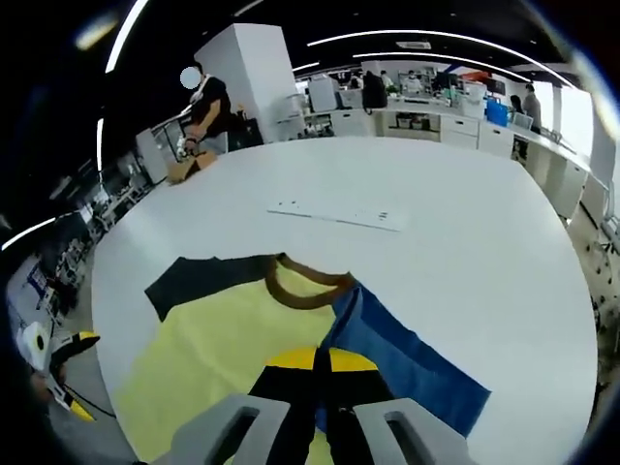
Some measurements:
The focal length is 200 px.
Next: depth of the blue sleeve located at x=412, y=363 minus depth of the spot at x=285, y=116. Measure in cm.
-204.3
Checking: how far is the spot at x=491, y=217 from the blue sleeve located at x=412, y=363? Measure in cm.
33.3
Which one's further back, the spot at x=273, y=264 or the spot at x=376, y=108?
spot at x=376, y=108
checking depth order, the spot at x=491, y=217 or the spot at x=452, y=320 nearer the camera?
spot at x=452, y=320
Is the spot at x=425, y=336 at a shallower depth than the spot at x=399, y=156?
Yes
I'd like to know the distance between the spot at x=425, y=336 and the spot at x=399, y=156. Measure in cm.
54.8
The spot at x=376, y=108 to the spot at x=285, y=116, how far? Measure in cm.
118.7
